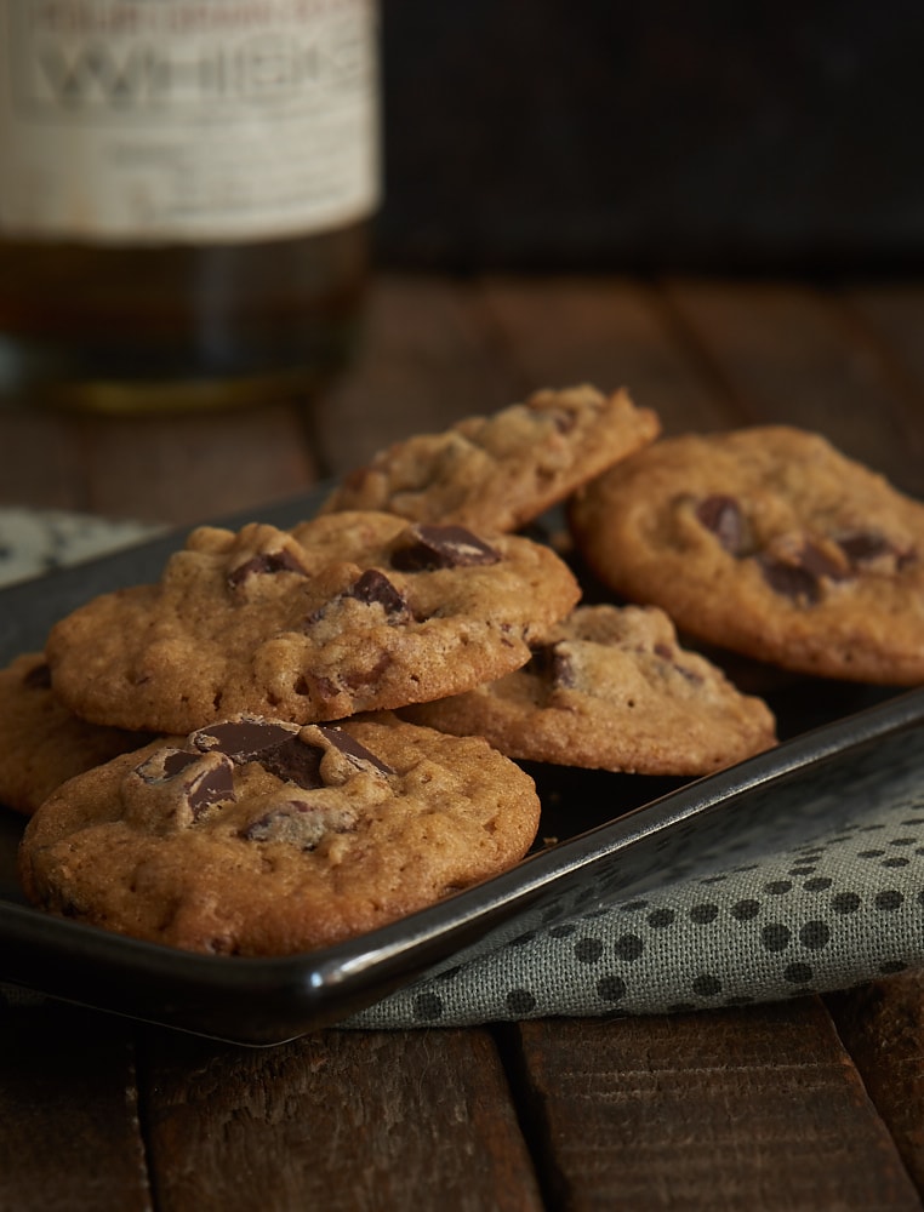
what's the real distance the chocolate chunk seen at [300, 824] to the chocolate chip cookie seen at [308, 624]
39 millimetres
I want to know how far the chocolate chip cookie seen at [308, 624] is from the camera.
396 millimetres
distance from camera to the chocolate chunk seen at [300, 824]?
367 millimetres
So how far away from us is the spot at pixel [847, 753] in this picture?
408 millimetres
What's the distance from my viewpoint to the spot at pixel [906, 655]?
439 millimetres
